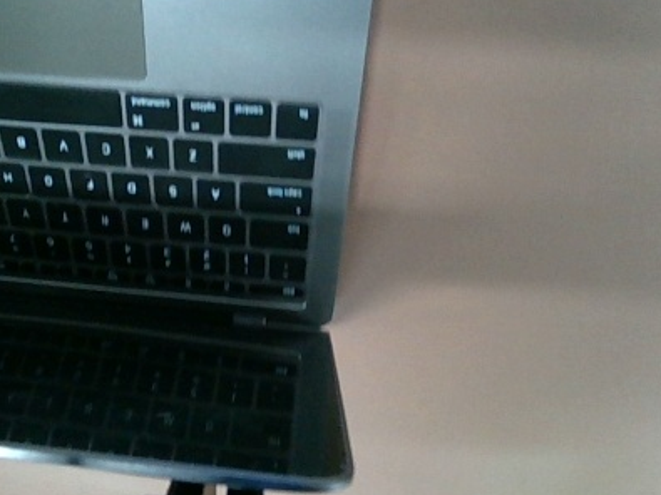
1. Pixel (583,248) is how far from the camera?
0.304 meters
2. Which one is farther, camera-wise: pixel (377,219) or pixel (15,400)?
pixel (377,219)
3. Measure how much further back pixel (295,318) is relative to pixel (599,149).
0.046 meters
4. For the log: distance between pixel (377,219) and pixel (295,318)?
0.067 meters
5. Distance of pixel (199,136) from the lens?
0.266 meters
